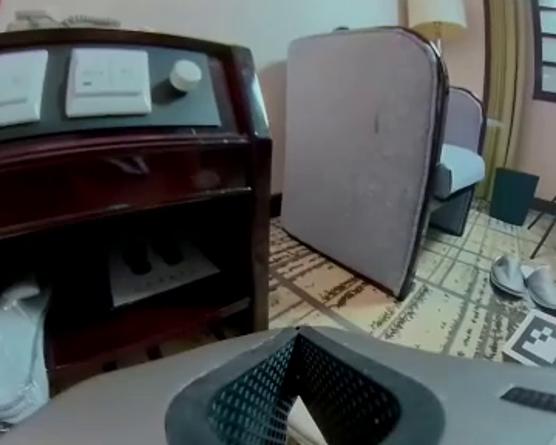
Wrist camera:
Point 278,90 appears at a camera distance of 86.9 centimetres.
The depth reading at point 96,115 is 19.2 centimetres.
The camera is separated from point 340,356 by 7.5 centimetres.
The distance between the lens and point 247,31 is 70.0 centimetres.
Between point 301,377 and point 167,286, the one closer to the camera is point 301,377.
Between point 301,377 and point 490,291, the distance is 77.0 centimetres.
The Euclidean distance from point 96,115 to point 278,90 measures 82.4 centimetres.
